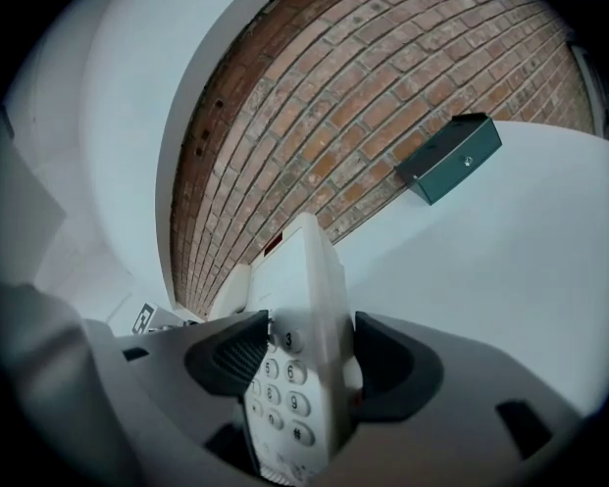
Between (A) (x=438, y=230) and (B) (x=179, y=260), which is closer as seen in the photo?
(A) (x=438, y=230)

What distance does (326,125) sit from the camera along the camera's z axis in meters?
0.333

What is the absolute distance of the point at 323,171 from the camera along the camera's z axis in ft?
1.338

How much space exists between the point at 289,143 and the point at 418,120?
36.4 cm

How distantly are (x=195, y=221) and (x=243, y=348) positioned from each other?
805mm

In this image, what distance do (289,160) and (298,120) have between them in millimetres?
118

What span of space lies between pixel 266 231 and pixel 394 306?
50.4cm

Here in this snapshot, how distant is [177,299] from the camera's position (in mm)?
1632

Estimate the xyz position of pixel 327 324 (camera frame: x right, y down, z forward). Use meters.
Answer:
(0.012, 0.044, 0.075)

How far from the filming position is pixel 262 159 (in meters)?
0.424

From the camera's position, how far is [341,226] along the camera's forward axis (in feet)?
1.630

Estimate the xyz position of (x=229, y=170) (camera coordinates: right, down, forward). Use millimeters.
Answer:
(-268, -258, 468)

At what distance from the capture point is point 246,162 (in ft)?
1.440

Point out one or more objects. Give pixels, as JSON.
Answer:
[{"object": "keypad", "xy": [280, 396]}]

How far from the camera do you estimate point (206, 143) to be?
0.419 meters

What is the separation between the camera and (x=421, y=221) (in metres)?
0.263

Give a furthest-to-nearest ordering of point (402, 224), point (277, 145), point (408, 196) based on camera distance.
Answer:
1. point (277, 145)
2. point (408, 196)
3. point (402, 224)

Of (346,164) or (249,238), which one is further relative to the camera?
(249,238)
